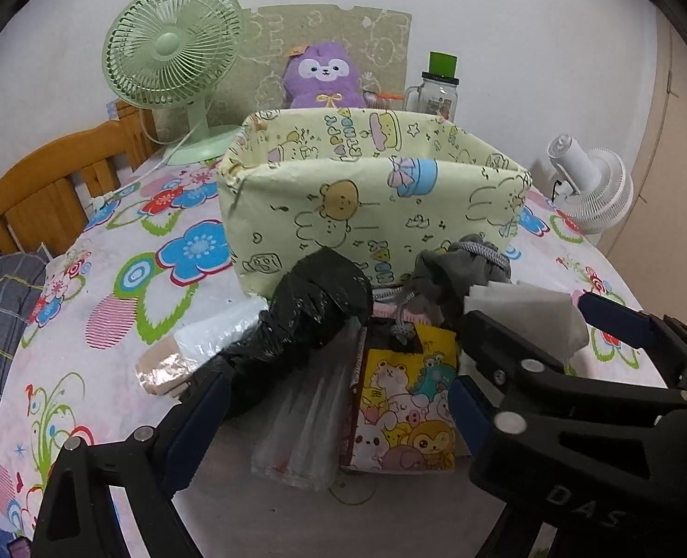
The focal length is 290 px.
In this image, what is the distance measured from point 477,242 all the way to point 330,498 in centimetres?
16.2

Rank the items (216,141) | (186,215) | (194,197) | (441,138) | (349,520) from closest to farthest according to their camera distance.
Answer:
1. (349,520)
2. (441,138)
3. (186,215)
4. (194,197)
5. (216,141)

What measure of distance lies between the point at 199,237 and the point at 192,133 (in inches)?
11.94

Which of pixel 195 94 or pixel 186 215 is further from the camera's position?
pixel 195 94

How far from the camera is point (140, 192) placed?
332 millimetres

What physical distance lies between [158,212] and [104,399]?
237 millimetres

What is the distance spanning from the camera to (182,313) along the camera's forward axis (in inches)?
7.27

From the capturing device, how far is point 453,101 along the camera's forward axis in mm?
438

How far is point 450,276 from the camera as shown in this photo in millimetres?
142

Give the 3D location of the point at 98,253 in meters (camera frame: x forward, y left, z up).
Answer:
(0.233, 0.273, 0.034)

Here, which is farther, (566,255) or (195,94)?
(195,94)

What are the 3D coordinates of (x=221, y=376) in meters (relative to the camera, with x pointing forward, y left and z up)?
(0.096, 0.046, -0.036)

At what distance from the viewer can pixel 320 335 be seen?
0.130 meters

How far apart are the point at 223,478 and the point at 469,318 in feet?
0.462

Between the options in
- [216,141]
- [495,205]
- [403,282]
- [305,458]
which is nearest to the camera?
[305,458]

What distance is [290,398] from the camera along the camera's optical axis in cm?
14.2

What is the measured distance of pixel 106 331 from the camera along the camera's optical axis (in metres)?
0.166

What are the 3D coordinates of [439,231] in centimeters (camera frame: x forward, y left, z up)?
(17.2, -6.0, 3.0)

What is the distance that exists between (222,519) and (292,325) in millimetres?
108

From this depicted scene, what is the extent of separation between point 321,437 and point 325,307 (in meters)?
0.067

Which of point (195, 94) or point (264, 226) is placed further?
point (195, 94)

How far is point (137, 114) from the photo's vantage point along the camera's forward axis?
404 mm

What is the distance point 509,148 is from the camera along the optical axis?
0.653 meters
